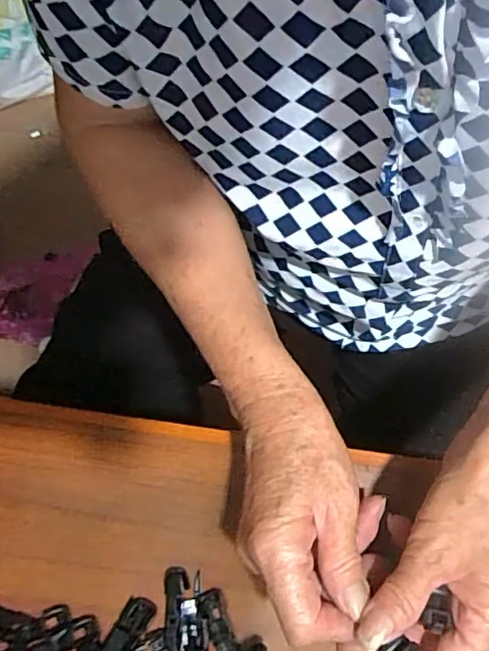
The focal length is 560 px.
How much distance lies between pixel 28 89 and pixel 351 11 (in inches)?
44.75

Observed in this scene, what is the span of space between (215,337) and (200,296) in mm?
27

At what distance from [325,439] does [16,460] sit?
0.212 m

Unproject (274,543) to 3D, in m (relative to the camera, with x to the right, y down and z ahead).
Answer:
(0.018, 0.103, 0.267)

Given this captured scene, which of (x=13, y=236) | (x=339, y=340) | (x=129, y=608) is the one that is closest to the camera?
(x=129, y=608)

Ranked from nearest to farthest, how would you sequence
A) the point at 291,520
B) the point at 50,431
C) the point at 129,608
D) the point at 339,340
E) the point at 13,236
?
the point at 291,520, the point at 129,608, the point at 50,431, the point at 339,340, the point at 13,236

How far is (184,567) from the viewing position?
1.175 feet

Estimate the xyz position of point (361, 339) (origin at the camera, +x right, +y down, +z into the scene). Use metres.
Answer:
(0.100, 0.012, 0.450)

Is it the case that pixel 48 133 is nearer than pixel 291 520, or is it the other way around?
pixel 291 520

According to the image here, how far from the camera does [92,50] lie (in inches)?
12.25

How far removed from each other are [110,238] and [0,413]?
0.743 feet

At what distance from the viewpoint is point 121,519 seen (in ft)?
1.219

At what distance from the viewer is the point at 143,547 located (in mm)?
365

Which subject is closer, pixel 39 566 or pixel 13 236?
pixel 39 566

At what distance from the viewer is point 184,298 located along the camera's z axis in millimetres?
335

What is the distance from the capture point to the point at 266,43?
0.247 meters

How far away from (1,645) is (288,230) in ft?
0.980

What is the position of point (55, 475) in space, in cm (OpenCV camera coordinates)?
(-11.2, 9.5, 38.8)

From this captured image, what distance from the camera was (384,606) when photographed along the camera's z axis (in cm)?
25.9

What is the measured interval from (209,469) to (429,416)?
20.5 cm

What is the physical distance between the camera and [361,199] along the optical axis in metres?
0.320

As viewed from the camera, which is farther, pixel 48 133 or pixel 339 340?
pixel 48 133

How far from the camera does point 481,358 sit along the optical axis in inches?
18.11
